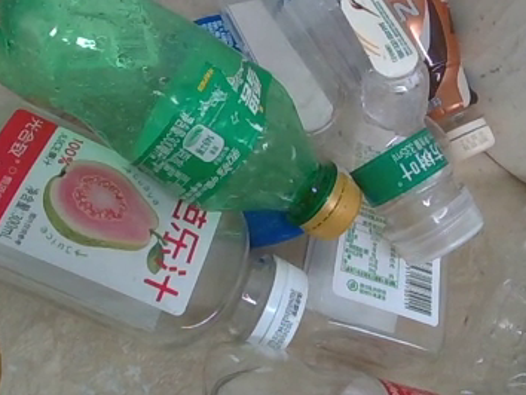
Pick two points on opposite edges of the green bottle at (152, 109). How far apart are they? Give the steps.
Real size ≈ 5.6 cm
Edges: (123, 154), (205, 31)
Size in the image = sqrt((205 - 123)^2 + (154 - 31)^2) = 148 px
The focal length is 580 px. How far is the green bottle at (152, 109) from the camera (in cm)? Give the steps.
Depth = focal length * real size / size in the image = 580 * 5.6 / 148 = 21.9 cm
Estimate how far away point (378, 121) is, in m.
0.241
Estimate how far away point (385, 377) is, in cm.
25.3
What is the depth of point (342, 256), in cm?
25.8
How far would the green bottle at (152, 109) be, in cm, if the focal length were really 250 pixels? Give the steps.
Depth = focal length * real size / size in the image = 250 * 5.6 / 148 = 9.5 cm
